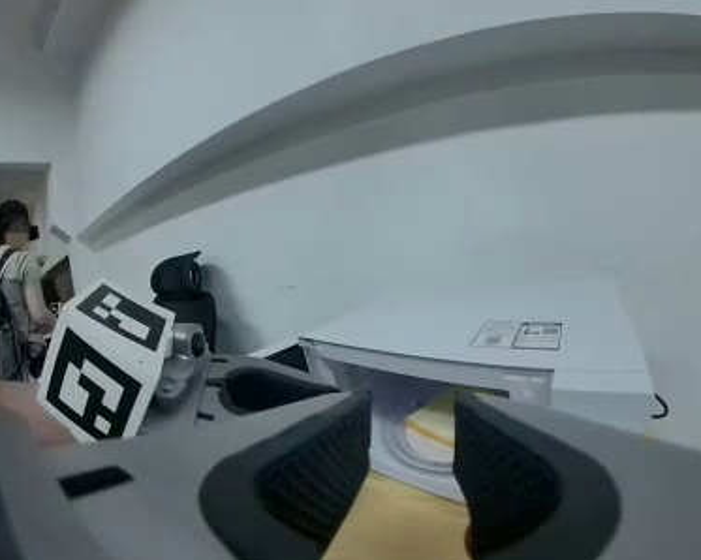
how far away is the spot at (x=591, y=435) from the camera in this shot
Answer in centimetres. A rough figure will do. 6
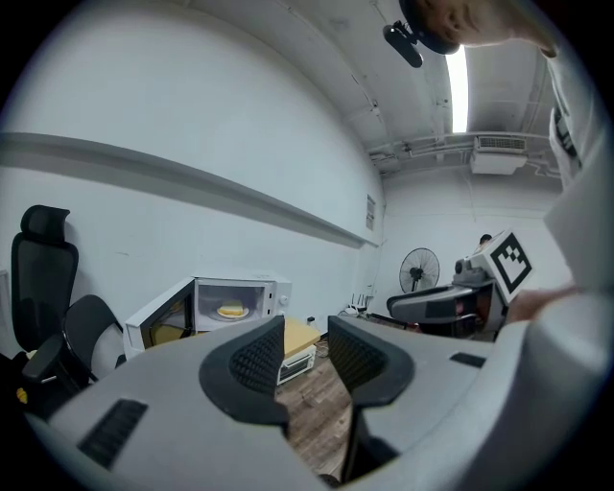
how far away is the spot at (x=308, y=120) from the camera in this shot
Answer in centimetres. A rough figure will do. 118
